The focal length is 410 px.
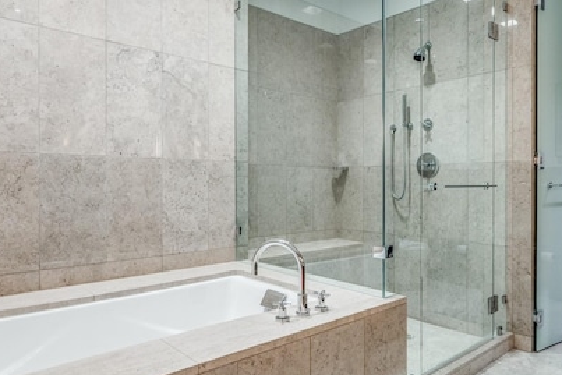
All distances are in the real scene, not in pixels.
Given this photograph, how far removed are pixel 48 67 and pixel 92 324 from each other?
1204 millimetres

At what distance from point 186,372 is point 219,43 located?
2013 millimetres

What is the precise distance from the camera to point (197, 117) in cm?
249

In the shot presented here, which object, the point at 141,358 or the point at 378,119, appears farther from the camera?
the point at 378,119

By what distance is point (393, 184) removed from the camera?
2.07 m

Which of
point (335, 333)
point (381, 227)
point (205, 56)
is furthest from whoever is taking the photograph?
point (205, 56)

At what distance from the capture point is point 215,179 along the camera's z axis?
2583mm

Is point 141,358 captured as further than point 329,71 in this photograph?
No

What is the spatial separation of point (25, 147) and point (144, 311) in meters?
0.94

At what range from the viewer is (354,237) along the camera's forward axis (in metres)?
2.30

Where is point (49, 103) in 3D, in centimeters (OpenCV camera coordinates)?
(-109, -39, 198)

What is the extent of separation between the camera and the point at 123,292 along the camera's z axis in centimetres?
200

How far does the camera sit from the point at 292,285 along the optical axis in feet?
6.69

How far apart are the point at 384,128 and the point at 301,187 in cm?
76

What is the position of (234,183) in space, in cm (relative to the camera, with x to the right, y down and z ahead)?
(-29, -3, 268)

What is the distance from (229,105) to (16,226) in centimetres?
133

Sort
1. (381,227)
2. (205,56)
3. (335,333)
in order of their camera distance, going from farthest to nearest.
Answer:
1. (205,56)
2. (381,227)
3. (335,333)

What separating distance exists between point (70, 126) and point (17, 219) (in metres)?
0.49

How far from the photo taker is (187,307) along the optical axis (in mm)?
2174

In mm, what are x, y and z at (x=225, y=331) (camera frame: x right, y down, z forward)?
(-189, 492, 1427)

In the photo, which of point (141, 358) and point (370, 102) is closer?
point (141, 358)

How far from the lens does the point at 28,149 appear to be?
1.93m

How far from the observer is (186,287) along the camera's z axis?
218cm
